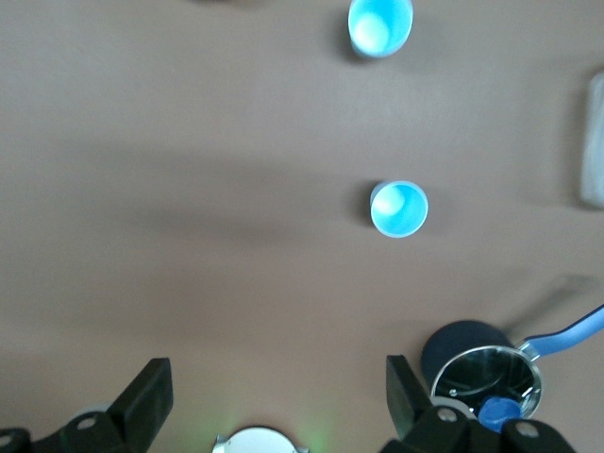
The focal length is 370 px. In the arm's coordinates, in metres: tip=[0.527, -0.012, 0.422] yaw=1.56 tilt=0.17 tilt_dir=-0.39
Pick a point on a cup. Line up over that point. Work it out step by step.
Cup: pixel (399, 202)
Spot straight below the gripper: (311, 193)
Error right in the picture ≈ 0.135 m
Error up in the picture ≈ -0.011 m
Picture right, in the arm's axes = (cos(yaw), sin(yaw)) = (cos(1.56), sin(1.56)) = (0.011, 1.000)
Picture up, in the arm's axes = (-sin(yaw), cos(yaw)) = (-1.000, 0.011)
Move = error right × picture right + error up × picture up = 0.135 × (0.011, 1.000) + (-0.011) × (-1.000, 0.011) = (0.012, 0.135) m
Goal = tip + move = (0.527, -0.012) + (0.012, 0.135) = (0.539, 0.123) m
Distance to move = √(0.012² + 0.135²) = 0.136 m
Lined up already (within 0.02 m)? 0.136 ≥ 0.02, so no
